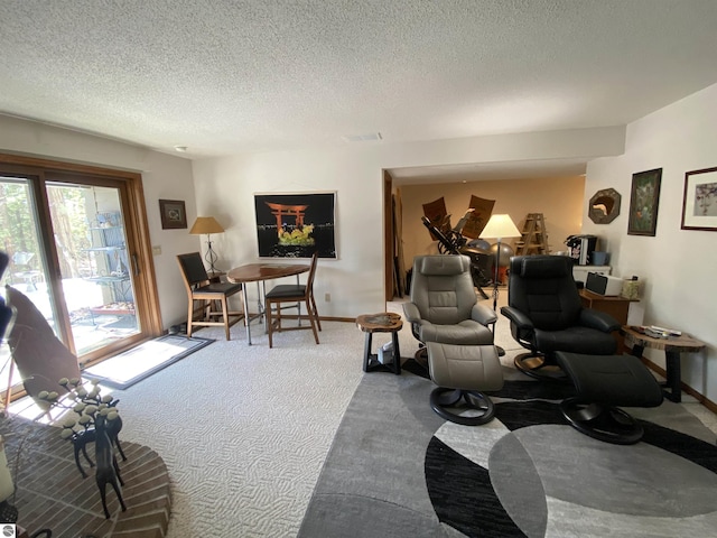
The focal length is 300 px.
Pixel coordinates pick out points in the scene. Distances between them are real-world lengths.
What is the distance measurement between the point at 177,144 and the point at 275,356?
2.58m

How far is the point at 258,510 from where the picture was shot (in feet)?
4.84

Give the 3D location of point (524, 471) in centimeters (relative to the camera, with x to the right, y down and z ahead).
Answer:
(91, 111, 162)

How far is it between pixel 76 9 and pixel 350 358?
9.43ft

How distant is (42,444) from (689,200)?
14.8ft

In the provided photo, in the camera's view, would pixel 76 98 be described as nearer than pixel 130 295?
Yes

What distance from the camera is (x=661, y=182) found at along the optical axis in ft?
8.41

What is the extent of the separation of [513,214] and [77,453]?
6687mm

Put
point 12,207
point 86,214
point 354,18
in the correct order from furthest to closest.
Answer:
1. point 86,214
2. point 12,207
3. point 354,18

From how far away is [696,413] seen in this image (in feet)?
6.75

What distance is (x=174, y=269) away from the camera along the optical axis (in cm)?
392

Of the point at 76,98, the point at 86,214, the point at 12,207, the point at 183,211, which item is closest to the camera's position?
the point at 76,98

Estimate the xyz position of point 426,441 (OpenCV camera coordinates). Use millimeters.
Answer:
(426, 1080, 1859)

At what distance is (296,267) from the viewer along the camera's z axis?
3.75 m

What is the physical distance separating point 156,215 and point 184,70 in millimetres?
2499

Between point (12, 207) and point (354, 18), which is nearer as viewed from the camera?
point (354, 18)

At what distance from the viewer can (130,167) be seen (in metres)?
3.27

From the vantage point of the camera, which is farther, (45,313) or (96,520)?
(45,313)

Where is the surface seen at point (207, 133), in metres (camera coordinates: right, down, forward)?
(-1.51, -1.35, 2.97)

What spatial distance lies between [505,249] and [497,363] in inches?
164

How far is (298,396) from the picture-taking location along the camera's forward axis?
2.39 m

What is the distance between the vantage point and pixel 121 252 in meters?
3.45

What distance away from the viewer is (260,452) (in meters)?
1.84
